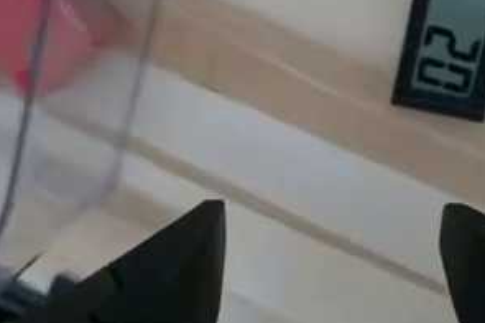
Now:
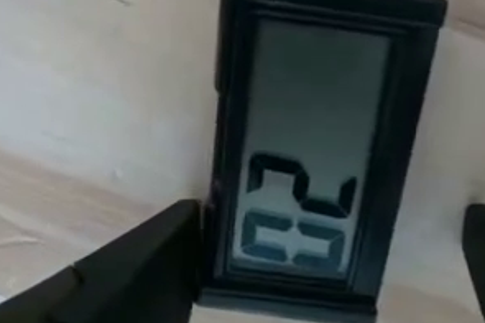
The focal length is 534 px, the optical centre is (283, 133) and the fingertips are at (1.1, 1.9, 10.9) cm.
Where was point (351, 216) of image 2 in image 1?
[476, 61]
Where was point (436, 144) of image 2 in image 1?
out of view
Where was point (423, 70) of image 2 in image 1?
out of view
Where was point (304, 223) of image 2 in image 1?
[451, 64]
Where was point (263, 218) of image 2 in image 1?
[430, 61]
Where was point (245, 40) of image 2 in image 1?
out of view
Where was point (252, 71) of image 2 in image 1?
out of view
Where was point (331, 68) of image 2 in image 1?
out of view
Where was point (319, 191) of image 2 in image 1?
[461, 47]
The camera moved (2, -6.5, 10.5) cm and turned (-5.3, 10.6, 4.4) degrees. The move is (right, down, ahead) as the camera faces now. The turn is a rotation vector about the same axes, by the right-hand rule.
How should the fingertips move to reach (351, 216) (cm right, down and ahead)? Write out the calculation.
Same point in image 1: (476, 61)
Lens distortion: small
With the camera's turn undone = (476, 61) rotated by (5.3, -10.6, -4.4) degrees = (365, 4)
Shift in y = 4 - 216 = -212 px
Pixels from centre = 4 - 133 = -129 px
Depth = (focal length * move down - pixels from centre * move ahead) / shift = (534 * (-6.5) - (-129) * 10.5) / (-212) = (-3471 - (-1354.5)) / (-212) = -2116.5 / (-212) = 10.0 cm
Right of the camera = (x - centre x) * depth / focal length = (351 - 283) * 10.0 / 534 = 1.3 cm
Down from the camera = (y - centre y) * depth / focal length = (216 - 133) * 10.0 / 534 = 1.6 cm
Offset = (right, down, depth) - fingertips = (1.3, 1.6, 10.0) - (1.1, 1.9, 10.9) = (0.2, -0.3, -0.9) cm
Would closing now pinch that exact spot? yes
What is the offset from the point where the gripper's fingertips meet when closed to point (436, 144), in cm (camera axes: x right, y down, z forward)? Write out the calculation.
Same point in image 1: out of view, so can't triangulate
Depth by eye ~ 10.6 cm
Right of the camera = (x - centre x) * depth / focal length = (436 - 283) * 10.6 / 534 = 3.0 cm
Down from the camera = (y - centre y) * depth / focal length = (144 - 133) * 10.6 / 534 = 0.2 cm
Offset = (right, down, depth) - fingertips = (3.0, 0.2, 10.6) - (1.1, 1.9, 10.9) = (1.9, -1.7, -0.3) cm
Would closing now pinch that exact spot? maybe
